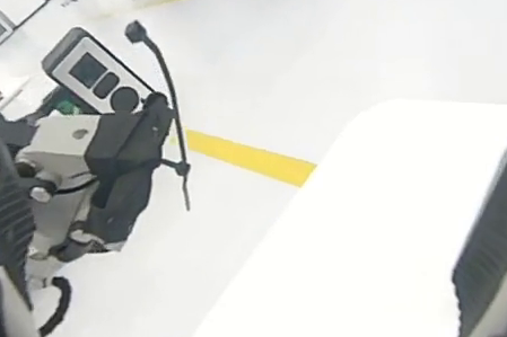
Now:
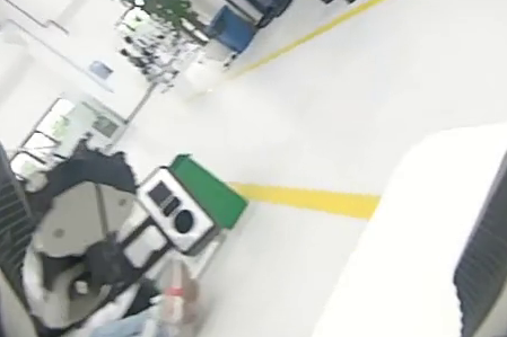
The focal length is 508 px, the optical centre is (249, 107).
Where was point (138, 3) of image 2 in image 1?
out of view
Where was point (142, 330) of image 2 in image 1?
hidden
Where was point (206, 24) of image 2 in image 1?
out of view
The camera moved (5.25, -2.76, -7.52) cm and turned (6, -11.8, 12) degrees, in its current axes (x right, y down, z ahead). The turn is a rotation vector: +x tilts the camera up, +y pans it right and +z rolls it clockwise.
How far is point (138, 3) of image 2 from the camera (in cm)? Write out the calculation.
Match in image 1: out of view, so can't triangulate
Depth ≈ 596.7 cm
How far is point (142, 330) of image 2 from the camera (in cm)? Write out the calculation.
Match in image 1: hidden, so can't triangulate
Depth ≈ 226.0 cm
